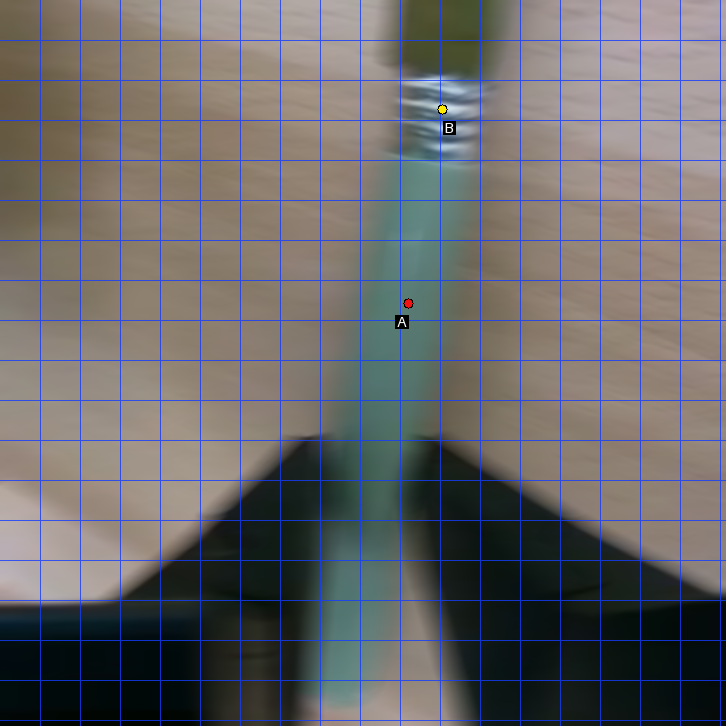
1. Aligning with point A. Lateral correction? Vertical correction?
right 0.1cm, up 3.2cm
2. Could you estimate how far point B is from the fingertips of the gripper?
about 5.7cm
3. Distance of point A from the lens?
about 8.7cm
